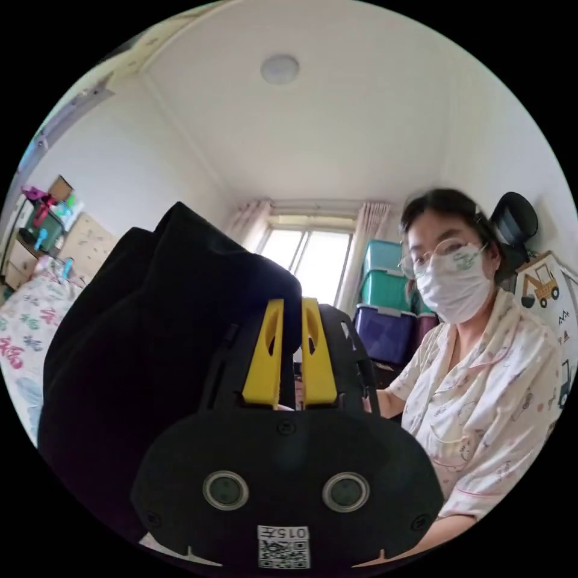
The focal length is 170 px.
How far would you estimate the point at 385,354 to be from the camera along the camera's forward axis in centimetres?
104.6

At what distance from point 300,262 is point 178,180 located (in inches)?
91.88

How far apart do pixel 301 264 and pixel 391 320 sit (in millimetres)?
1626

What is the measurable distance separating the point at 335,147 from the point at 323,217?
1.062 m

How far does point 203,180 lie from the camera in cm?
224.8

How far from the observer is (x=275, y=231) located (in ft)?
9.583

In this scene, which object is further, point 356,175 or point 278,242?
point 278,242

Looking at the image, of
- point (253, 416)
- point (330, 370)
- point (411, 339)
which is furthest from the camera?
point (411, 339)

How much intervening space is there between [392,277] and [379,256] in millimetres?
217

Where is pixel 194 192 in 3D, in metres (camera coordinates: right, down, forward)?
(-1.597, -1.656, 2.192)

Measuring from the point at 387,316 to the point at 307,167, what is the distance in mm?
2135

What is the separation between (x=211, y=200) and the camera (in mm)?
2524

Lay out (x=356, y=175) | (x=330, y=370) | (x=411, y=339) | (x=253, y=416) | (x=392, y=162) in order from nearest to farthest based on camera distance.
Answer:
(x=253, y=416)
(x=330, y=370)
(x=411, y=339)
(x=392, y=162)
(x=356, y=175)

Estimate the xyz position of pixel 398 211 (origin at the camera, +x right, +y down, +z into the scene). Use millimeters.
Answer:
(1511, -1171, 1942)

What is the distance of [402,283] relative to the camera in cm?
111.3

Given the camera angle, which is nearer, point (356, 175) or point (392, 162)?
point (392, 162)

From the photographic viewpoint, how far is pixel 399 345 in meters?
1.019

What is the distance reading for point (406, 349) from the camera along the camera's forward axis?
0.989 m

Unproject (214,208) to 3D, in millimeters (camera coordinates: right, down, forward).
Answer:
(-1409, -1551, 2641)

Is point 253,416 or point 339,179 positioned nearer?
point 253,416

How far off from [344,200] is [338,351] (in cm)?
272.5

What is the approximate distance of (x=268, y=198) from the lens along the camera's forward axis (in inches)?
106.81

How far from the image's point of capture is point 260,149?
1.812 m
